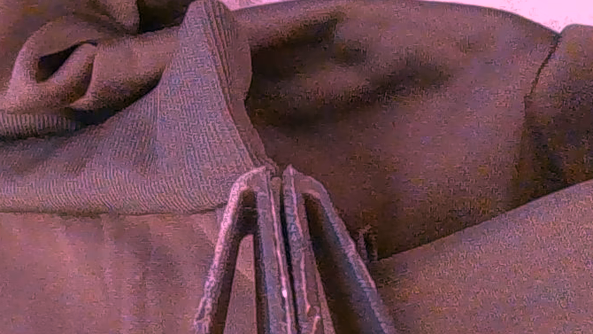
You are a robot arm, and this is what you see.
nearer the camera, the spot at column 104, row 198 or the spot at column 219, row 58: spot at column 219, row 58
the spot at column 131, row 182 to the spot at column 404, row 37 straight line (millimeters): 108
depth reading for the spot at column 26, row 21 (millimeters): 201
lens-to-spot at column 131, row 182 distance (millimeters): 186
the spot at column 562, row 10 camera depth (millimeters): 217
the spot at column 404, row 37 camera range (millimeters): 210
